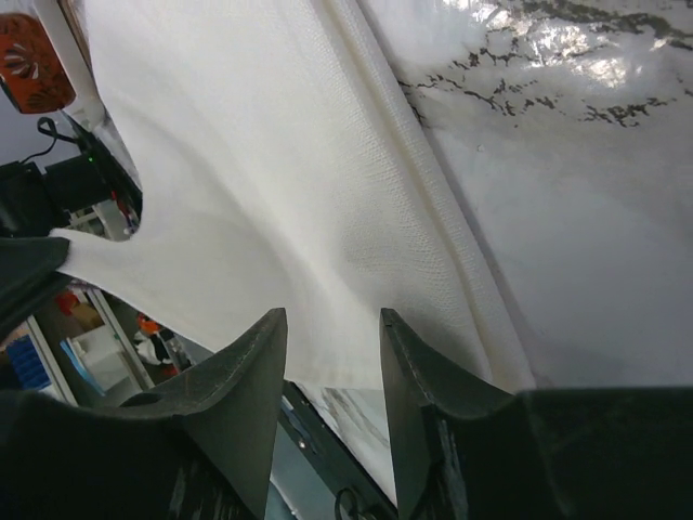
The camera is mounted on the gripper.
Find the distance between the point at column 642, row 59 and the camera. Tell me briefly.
The depth of the point at column 642, row 59 is 2.7 in.
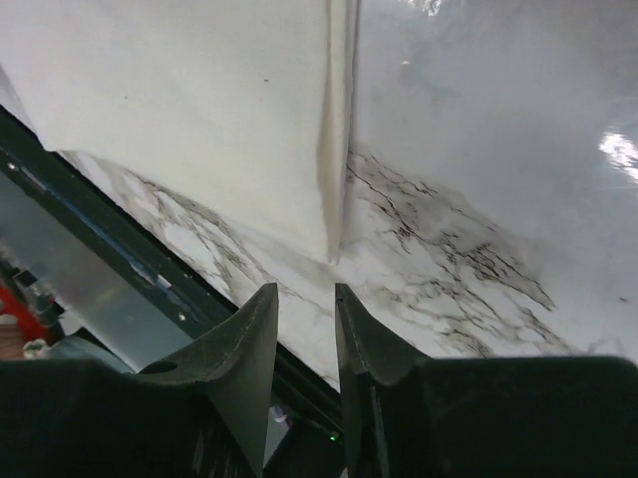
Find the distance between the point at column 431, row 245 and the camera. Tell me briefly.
The depth of the point at column 431, row 245 is 6.8 in.
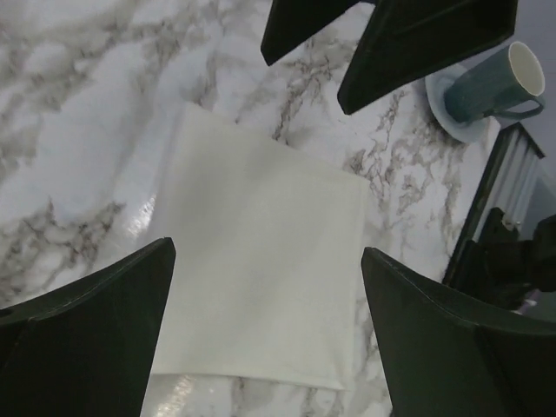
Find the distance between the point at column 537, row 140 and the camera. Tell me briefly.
The depth of the point at column 537, row 140 is 26.0 in.
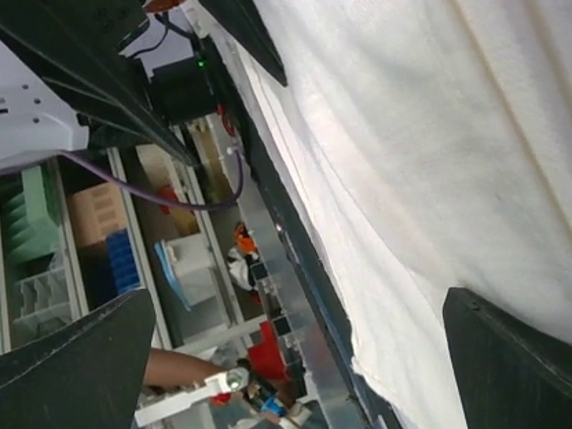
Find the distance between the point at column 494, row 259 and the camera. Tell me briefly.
The depth of the point at column 494, row 259 is 4.9 in.
